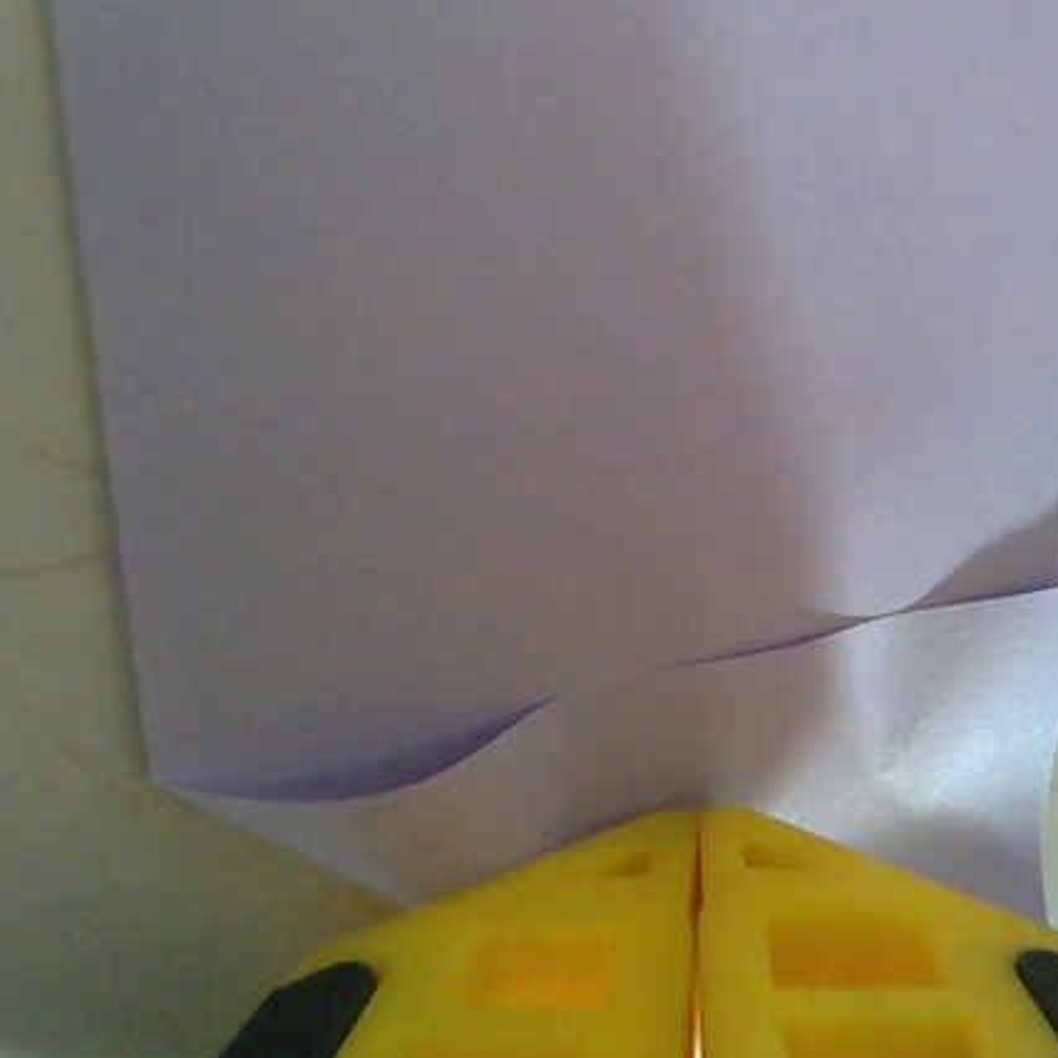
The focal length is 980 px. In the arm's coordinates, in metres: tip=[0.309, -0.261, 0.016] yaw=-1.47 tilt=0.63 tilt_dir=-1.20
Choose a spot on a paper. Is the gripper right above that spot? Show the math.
Paper: at (617, 289)
Going straight down, the gripper lands at: (685, 849)
Offset right in the picture ≈ -0.007 m
Offset up in the picture ≈ 0.054 m
Picture right, in the arm's axes = (cos(yaw), sin(yaw)) = (cos(-1.47), sin(-1.47)) = (0.101, -0.995)
Picture up, in the arm's axes = (-sin(yaw), cos(yaw)) = (0.995, 0.101)
Move = offset right × picture right + offset up × picture up = -0.007 × (0.101, -0.995) + 0.054 × (0.995, 0.101) = (0.053, 0.012) m
New position = tip + move = (0.309, -0.261) + (0.053, 0.012) = (0.362, -0.249) m
Distance to move = √(0.053² + 0.012²) = 0.054 m
Lined up (within 0.02 m)? 0.054 ≥ 0.02, so no
